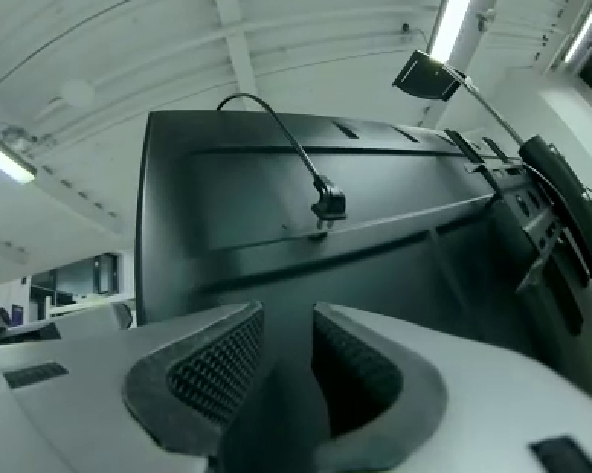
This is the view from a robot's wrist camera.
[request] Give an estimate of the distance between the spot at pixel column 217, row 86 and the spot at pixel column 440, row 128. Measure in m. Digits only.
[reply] 2.547
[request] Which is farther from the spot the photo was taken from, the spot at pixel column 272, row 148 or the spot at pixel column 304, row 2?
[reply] spot at pixel column 304, row 2
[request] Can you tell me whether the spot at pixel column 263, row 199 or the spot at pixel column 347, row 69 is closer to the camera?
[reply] spot at pixel column 263, row 199
